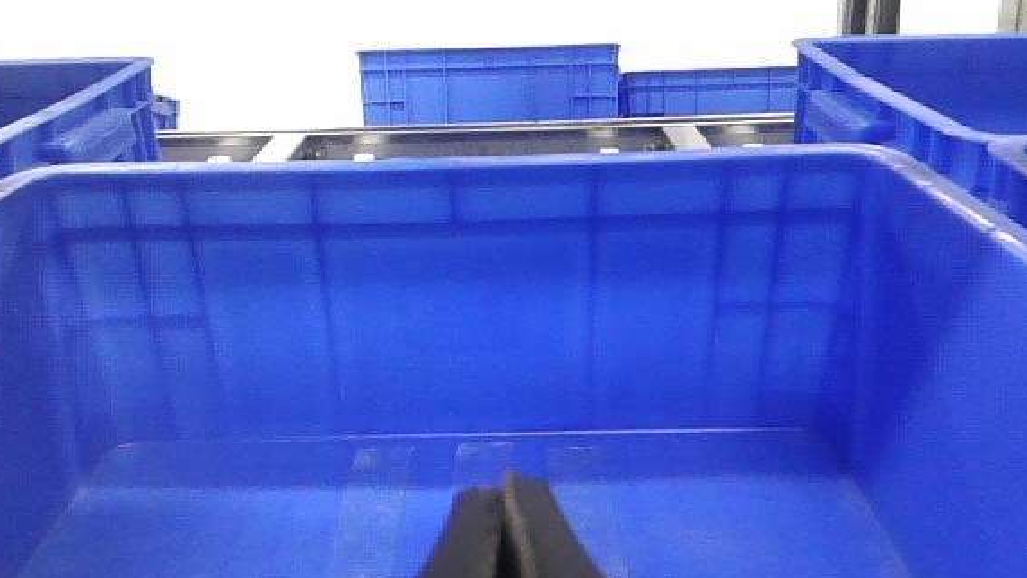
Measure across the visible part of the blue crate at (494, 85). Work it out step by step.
Real size ~ 37.8 cm
Opposite edges: (364, 88), (619, 81)
Size in pixels = sqrt((619 - 364)**2 + (88 - 81)**2) = 255 px
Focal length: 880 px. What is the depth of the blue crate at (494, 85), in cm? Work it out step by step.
Depth = focal length * real size / size in pixels = 880 * 37.8 / 255 = 130.4 cm
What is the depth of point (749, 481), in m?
0.438
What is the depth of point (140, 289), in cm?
44.6
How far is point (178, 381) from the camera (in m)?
0.467
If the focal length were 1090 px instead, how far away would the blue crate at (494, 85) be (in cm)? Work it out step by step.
Depth = focal length * real size / size in pixels = 1090 * 37.8 / 255 = 161.6 cm
